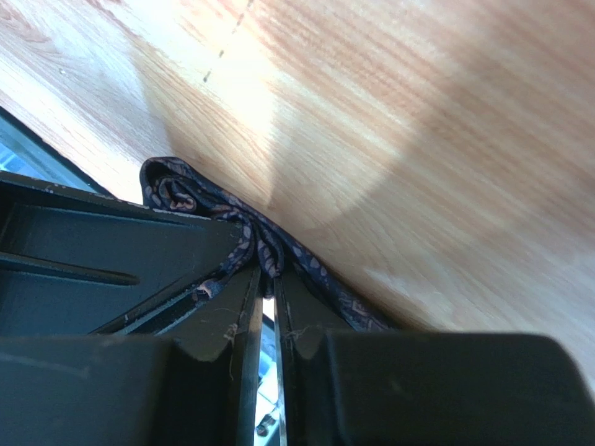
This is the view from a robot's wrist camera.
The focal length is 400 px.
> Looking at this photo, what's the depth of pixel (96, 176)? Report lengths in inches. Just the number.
10.2
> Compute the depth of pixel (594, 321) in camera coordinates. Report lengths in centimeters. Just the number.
7.5
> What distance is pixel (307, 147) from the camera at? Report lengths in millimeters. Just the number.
86
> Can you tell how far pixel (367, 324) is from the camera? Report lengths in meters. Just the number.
0.122
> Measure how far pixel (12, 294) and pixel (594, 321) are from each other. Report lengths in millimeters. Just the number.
142
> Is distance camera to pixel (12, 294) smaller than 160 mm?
yep
